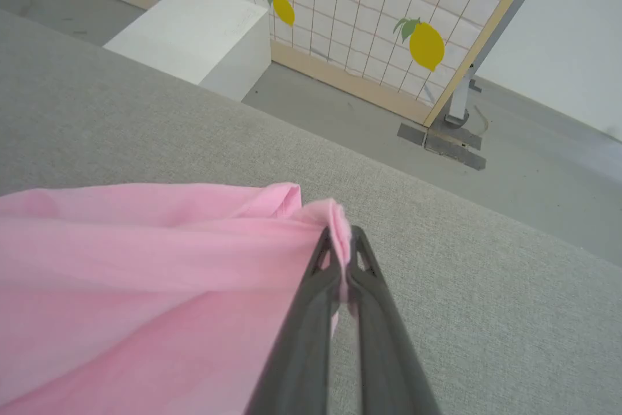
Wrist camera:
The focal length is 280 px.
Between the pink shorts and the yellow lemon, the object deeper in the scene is the yellow lemon.
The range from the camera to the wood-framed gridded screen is 630 mm.
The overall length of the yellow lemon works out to 123 mm.
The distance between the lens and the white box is 598 mm.
